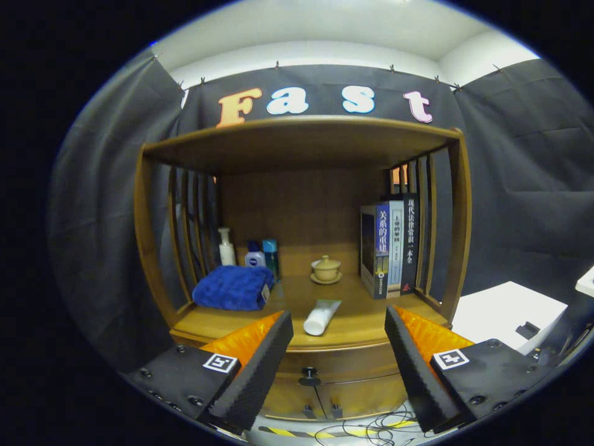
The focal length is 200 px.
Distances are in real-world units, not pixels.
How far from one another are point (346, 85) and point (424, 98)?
1.767 feet

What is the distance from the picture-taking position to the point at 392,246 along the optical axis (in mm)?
402

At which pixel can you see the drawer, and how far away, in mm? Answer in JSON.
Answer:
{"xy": [339, 363], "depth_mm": 266}

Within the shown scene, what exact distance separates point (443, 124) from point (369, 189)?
964 millimetres

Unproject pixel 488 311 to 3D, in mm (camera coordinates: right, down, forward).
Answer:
(594, 329, 363)

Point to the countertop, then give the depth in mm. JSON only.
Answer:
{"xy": [364, 321], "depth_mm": 332}

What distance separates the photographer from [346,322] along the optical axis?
1.112 feet

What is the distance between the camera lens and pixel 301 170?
61.0 cm

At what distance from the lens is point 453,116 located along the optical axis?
0.879 metres

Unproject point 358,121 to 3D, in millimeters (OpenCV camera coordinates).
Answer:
(80, -169, 248)

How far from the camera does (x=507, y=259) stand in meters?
0.718

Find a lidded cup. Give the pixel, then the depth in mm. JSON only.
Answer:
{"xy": [326, 268], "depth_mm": 535}

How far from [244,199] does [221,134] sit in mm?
376

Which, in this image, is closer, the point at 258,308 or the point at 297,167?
the point at 258,308

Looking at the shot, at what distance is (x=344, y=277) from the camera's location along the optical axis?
0.591 metres

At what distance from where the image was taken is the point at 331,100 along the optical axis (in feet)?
3.149

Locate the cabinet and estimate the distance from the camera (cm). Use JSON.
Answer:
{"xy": [309, 365], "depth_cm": 27.2}

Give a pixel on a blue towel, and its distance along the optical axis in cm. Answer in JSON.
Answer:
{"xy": [233, 287], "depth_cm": 43.3}

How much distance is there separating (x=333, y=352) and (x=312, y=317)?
8.3 cm

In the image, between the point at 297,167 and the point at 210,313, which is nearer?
the point at 210,313

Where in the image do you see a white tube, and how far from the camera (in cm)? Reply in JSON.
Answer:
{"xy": [320, 316], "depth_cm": 33.0}

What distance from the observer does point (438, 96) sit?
2.892ft

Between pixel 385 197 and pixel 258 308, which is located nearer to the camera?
pixel 258 308
